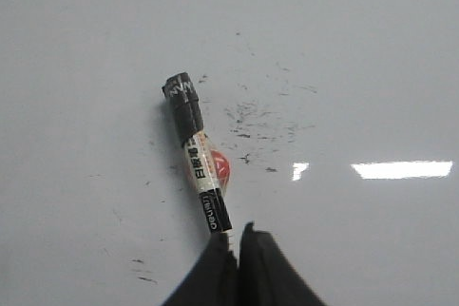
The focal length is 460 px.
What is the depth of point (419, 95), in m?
0.323
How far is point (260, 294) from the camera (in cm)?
9.1
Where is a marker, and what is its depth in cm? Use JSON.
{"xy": [180, 92], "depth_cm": 30.3}
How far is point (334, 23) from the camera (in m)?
0.331
